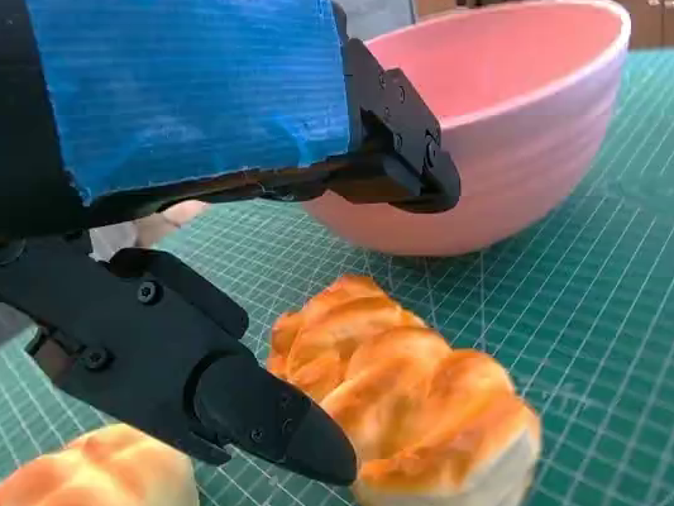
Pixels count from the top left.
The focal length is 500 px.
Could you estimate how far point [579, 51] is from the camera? The camera is 26.5 cm from point [579, 51].
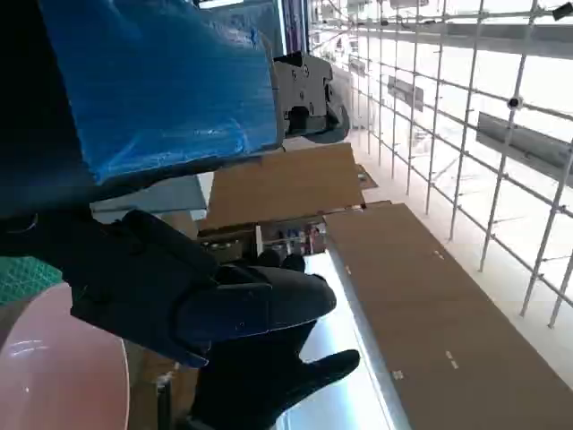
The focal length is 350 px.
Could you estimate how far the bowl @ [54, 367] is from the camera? The camera is 40.6 cm from the bowl @ [54, 367].
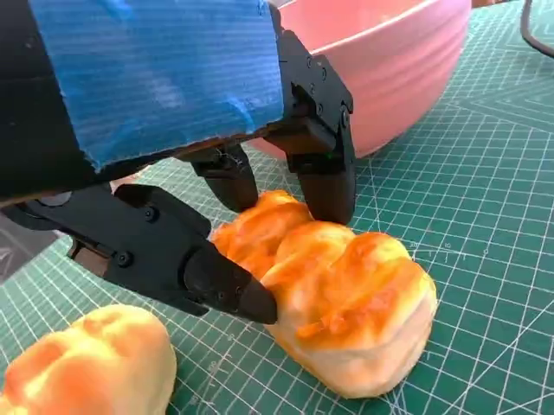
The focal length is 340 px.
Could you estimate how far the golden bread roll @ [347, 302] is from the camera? The camera is 11.3 cm from the golden bread roll @ [347, 302].
